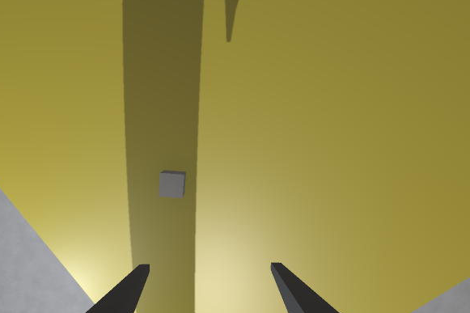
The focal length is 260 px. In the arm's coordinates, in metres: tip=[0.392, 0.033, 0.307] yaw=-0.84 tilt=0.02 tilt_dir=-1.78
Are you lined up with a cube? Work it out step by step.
Cube: pixel (172, 183)
Spot straight below the gripper: (207, 184)
Gap right in the picture ~ -0.050 m
Gap up in the picture ~ 0.007 m
Picture right, in the arm's axes = (cos(yaw), sin(yaw)) = (cos(-0.84), sin(-0.84)) = (0.667, -0.745)
Picture up, in the arm's axes = (-sin(yaw), cos(yaw)) = (0.745, 0.667)
Move = gap right * picture right + gap up * picture up = -0.050 * (0.667, -0.745) + 0.007 * (0.745, 0.667) = (-0.028, 0.042) m
Target = tip + move = (0.392, 0.033) + (-0.028, 0.042) = (0.364, 0.075) m
Length of the move = sqrt((-0.028)**2 + 0.042**2) = 0.050 m
Lined up (within 0.02 m)? 0.050 >= 0.02, so no
